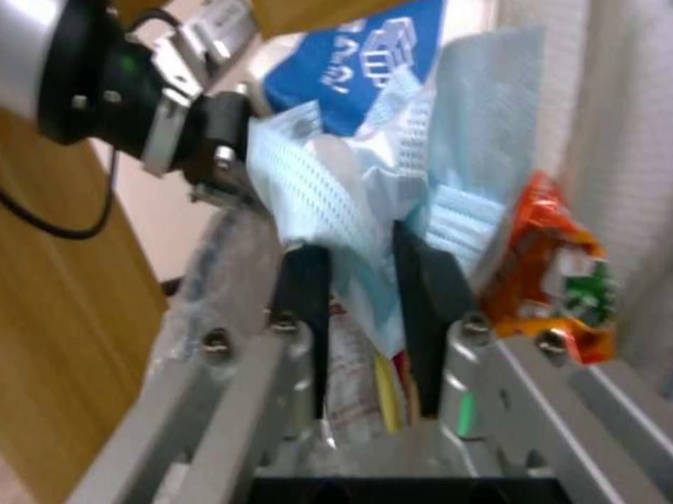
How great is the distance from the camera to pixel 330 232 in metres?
0.116

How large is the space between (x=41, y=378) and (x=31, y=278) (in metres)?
0.138

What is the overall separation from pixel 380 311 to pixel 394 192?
33mm

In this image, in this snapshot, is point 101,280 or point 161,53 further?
point 101,280

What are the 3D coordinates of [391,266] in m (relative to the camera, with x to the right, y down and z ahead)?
(0.020, 0.004, 0.122)

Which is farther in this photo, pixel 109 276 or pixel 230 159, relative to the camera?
pixel 109 276

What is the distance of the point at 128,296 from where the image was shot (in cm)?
77.9

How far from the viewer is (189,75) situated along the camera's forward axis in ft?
0.631

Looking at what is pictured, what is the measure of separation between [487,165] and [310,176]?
64 mm

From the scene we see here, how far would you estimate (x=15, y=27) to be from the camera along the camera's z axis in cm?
14.5

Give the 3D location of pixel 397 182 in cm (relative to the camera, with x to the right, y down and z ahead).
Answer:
(2.2, -1.8, 12.2)

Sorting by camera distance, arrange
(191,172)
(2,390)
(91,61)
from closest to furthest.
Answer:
(91,61) < (191,172) < (2,390)

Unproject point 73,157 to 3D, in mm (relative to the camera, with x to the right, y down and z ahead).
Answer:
(-543, -147, 704)

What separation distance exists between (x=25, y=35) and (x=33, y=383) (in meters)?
0.659

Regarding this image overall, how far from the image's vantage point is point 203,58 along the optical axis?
0.693 ft

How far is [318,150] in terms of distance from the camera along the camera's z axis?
0.398 ft

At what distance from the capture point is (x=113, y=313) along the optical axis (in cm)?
74.7

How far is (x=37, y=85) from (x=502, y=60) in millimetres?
195

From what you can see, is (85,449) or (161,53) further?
(85,449)

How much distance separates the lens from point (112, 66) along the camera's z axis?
17.6cm

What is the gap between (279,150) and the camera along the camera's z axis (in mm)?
126

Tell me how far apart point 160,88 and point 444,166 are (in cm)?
15.4

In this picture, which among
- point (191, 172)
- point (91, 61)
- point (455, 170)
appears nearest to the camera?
point (455, 170)
